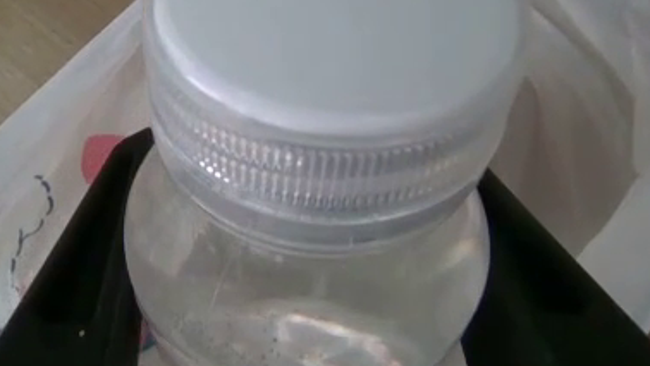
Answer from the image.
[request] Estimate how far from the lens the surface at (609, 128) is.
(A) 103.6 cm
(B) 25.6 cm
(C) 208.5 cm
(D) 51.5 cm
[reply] B
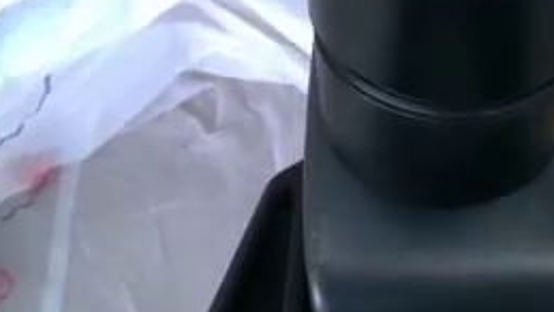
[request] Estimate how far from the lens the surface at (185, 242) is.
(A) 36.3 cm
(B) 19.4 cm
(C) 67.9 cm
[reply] A
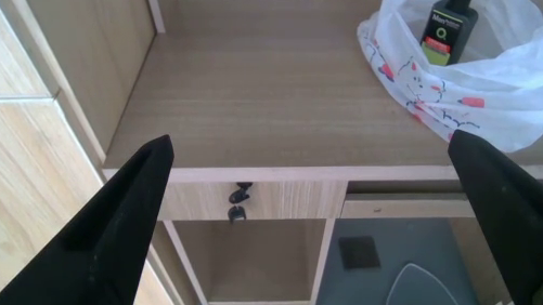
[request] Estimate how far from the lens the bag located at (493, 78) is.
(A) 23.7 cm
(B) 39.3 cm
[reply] B
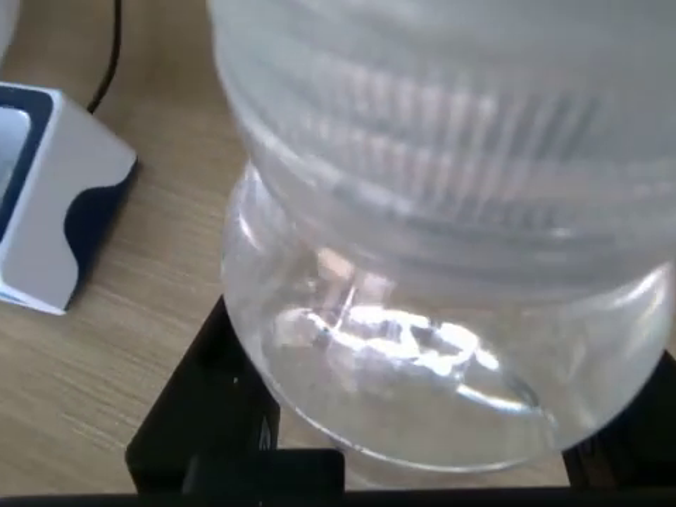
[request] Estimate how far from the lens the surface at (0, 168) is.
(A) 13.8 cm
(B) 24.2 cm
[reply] B
